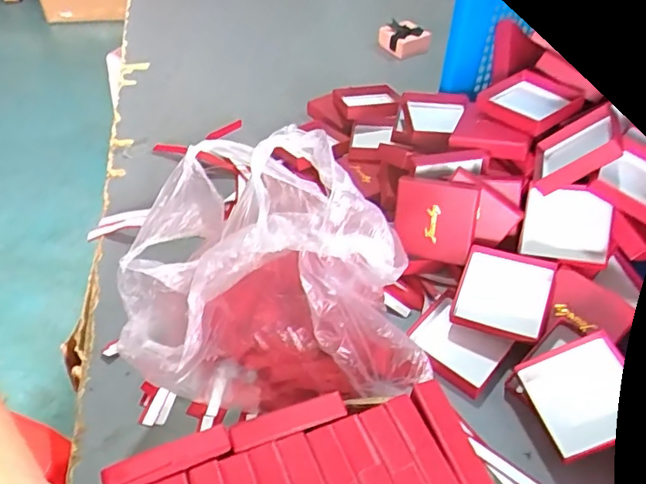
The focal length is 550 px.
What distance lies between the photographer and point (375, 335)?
0.484m

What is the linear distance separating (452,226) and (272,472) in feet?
1.132

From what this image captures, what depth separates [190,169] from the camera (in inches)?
14.64

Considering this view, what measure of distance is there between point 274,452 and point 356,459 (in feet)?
0.197

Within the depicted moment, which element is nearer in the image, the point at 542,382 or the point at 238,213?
the point at 238,213

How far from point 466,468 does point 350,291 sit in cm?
16.5

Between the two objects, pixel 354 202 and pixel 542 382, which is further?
pixel 542 382

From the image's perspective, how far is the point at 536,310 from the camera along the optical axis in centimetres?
58.5

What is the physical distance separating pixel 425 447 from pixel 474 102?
0.487 metres

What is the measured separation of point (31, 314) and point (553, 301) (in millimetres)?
1482

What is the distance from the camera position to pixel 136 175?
2.708 feet

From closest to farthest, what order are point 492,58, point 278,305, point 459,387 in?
point 278,305, point 459,387, point 492,58

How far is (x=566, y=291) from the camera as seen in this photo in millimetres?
592

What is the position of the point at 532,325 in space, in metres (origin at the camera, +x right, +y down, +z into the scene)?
(0.220, 0.088, 0.576)

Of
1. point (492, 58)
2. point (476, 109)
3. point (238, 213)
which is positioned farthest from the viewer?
point (492, 58)

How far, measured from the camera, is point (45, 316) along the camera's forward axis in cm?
155.4

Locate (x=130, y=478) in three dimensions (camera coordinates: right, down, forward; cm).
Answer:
(-13.6, 16.7, 38.8)

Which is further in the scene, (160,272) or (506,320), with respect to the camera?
(506,320)

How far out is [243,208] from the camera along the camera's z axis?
403 millimetres

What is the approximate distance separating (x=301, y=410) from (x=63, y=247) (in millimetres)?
1479

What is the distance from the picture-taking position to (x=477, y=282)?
620mm

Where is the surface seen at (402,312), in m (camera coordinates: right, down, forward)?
(0.090, 0.079, 0.617)

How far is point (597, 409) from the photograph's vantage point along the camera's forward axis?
499 mm
